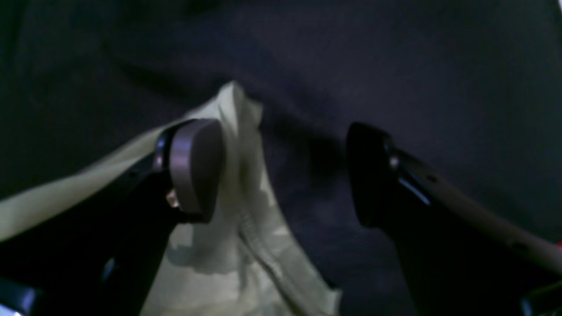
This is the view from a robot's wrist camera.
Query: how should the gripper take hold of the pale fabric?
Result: pinch a raised fold gently
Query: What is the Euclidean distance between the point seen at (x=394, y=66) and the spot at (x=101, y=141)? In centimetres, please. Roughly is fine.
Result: approx. 20 centimeters
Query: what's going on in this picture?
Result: two dark gripper fingers are reaching over a pale piece of fabric with a stitched seam, lying on a dark surface.
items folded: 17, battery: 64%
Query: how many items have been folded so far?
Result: 17 items
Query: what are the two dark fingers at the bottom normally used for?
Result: they're for gripping and picking things up.
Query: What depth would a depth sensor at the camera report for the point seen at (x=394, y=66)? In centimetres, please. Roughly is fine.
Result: approx. 15 centimeters
